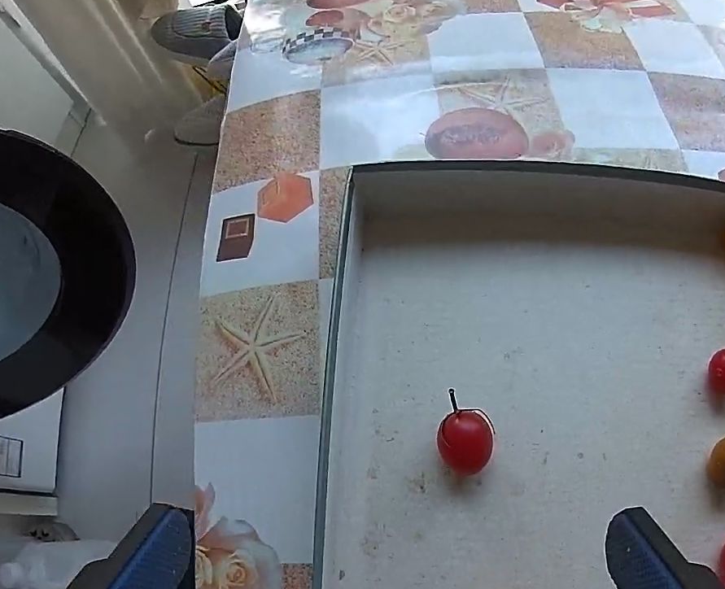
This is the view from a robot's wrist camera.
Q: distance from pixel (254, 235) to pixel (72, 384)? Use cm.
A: 84.3 cm
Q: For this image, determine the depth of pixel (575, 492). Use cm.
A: 17.5 cm
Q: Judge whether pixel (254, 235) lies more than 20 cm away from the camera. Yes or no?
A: yes
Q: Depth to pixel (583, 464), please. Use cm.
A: 17.9 cm
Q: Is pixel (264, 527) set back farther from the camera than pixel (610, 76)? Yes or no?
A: no
